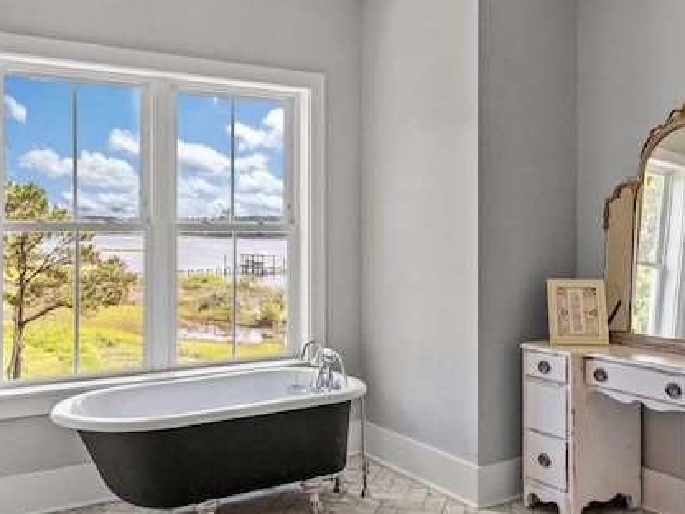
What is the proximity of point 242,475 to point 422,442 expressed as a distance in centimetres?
113

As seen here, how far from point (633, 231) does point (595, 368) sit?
0.72m

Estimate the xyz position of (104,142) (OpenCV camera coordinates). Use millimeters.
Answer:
(-1186, -573, 3965)

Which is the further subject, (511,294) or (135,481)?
(511,294)

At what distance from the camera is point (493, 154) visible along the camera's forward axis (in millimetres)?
3763

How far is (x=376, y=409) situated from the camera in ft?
14.9

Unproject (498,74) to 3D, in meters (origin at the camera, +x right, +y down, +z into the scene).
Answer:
(0.75, -0.88, 3.76)

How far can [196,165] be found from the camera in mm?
4231

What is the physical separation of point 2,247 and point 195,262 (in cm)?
95

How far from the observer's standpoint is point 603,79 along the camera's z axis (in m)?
3.87

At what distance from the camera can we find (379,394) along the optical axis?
4.53 metres

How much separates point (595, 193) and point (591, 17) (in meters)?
0.90

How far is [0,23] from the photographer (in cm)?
356

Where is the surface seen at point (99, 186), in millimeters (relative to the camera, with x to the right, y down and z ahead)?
(-1206, -350, 3961)

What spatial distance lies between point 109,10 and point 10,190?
98cm

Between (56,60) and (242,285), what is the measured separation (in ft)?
4.97

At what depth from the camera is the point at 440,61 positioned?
397 cm

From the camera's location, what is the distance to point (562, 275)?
401cm

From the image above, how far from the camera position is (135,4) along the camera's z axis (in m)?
3.87
